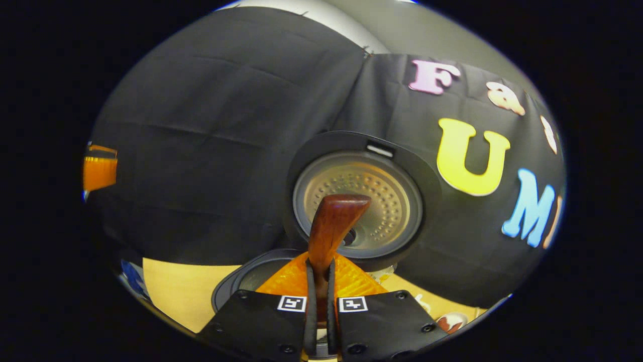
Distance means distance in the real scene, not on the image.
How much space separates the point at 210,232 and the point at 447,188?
103.4 centimetres

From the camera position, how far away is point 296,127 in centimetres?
71.7

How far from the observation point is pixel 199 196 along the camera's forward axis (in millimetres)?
515

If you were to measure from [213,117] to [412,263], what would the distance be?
1060mm

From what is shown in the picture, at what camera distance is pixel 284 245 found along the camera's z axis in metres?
0.847

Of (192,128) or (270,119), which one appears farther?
(270,119)

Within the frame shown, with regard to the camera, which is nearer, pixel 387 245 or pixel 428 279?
pixel 387 245

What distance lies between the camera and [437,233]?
19.74 inches

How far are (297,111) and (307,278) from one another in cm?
76.7

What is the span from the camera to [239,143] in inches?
22.82

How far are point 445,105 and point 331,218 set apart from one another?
878mm

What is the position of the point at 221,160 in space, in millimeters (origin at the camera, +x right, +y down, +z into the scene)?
(-404, -105, 549)

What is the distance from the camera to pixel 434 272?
455 mm

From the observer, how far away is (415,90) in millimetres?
620

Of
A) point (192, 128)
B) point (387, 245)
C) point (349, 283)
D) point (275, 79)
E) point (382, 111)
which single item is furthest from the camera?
point (382, 111)

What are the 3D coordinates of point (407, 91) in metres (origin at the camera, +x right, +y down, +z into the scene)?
(0.462, -0.567, 0.649)

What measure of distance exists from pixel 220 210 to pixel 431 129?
101.9 centimetres

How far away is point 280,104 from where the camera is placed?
63.3cm

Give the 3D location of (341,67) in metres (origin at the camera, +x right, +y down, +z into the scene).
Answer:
(0.124, -0.830, 0.757)

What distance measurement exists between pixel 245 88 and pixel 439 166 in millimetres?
885

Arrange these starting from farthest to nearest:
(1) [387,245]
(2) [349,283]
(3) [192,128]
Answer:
1. (3) [192,128]
2. (1) [387,245]
3. (2) [349,283]

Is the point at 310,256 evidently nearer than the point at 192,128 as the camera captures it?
Yes

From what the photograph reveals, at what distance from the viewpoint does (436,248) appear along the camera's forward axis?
487 mm
